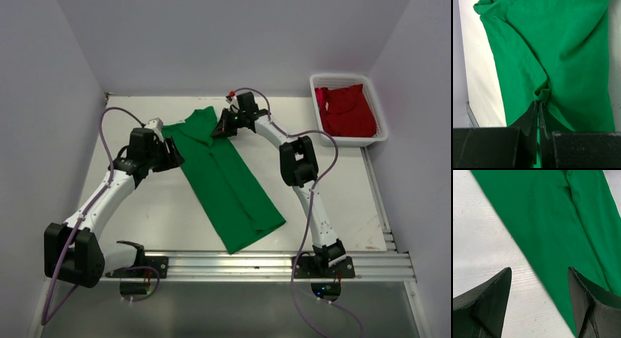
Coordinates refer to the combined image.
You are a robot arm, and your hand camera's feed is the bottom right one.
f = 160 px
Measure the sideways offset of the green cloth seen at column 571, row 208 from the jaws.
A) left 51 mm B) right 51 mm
B
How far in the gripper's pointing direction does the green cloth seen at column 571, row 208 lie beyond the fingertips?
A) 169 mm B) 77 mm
A
